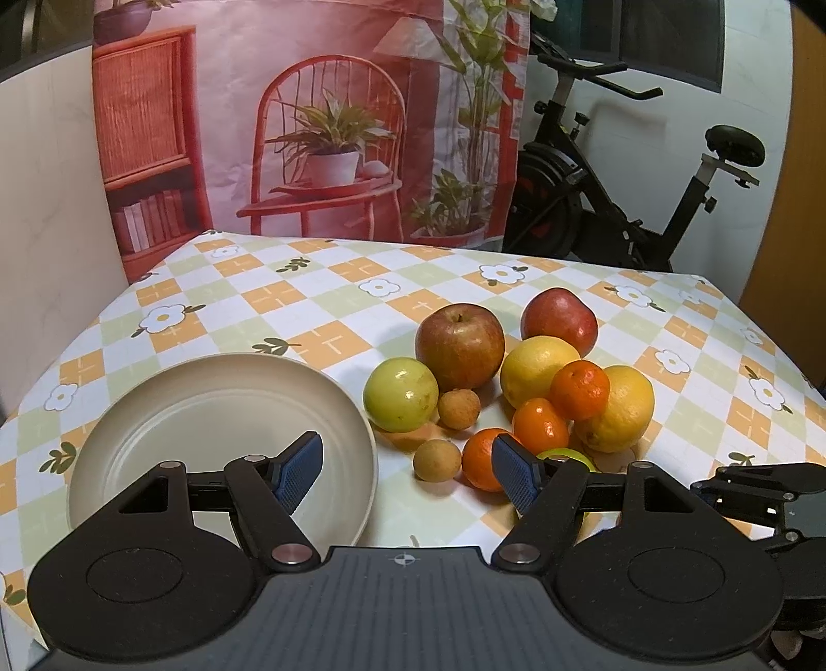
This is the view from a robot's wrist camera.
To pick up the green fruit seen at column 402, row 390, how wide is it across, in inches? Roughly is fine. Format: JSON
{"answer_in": 2}
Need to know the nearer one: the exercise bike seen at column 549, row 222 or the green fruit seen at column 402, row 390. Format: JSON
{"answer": "green fruit"}
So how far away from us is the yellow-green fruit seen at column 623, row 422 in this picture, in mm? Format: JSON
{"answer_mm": 209}
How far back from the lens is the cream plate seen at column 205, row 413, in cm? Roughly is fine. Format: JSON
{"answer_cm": 25}
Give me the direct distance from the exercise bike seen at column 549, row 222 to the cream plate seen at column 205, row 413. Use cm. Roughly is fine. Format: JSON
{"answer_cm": 137}
